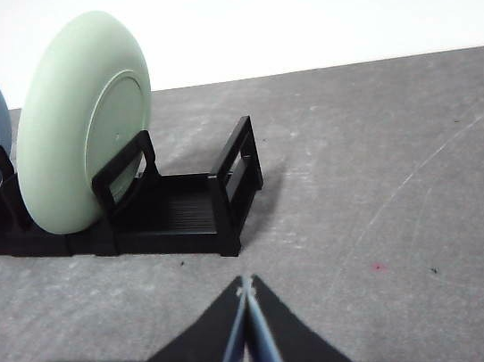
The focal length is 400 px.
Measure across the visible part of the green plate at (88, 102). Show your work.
Real size: about 17.2 cm
Opposite edges: (30, 214), (127, 30)
Size in pixels = sqrt((127 - 30)^2 + (214 - 30)^2) = 208 px
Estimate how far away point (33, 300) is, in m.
0.341
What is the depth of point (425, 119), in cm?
47.7
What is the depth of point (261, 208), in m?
0.391
